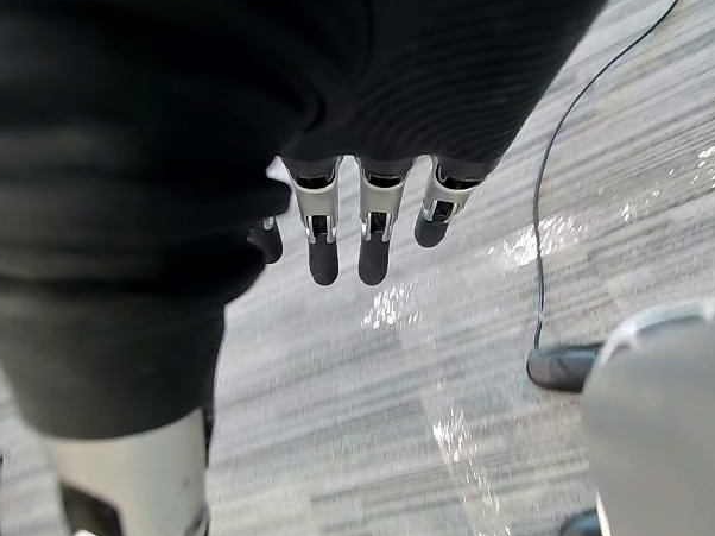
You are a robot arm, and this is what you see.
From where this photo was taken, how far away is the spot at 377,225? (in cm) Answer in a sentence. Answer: From the viewpoint of this photo, the spot at 377,225 is 15.6 cm away.
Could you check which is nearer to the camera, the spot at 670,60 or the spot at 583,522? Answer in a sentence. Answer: Between the spot at 583,522 and the spot at 670,60, the nearer to the camera turns out to be the spot at 583,522.
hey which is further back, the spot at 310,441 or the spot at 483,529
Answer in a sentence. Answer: Between the spot at 483,529 and the spot at 310,441, the one that lies farther from the camera is the spot at 310,441.
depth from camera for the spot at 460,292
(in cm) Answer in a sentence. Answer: Looking through the camera, the spot at 460,292 is about 56.0 cm away.
